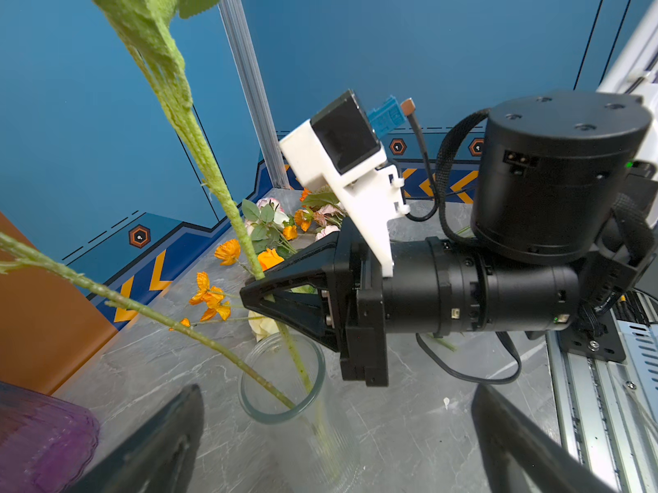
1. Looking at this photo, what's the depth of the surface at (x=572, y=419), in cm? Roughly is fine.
32 centimetres, roughly.
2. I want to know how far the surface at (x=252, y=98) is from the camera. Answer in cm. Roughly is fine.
The surface at (x=252, y=98) sits about 81 centimetres away.
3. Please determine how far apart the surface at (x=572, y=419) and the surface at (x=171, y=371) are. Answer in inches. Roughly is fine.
Somewhere around 22 inches.
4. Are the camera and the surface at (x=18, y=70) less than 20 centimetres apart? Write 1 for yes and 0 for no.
0
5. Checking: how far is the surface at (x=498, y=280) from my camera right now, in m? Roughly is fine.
It's roughly 0.15 metres from the lens.
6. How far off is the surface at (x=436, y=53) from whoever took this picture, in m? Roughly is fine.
It's roughly 0.58 metres from the lens.
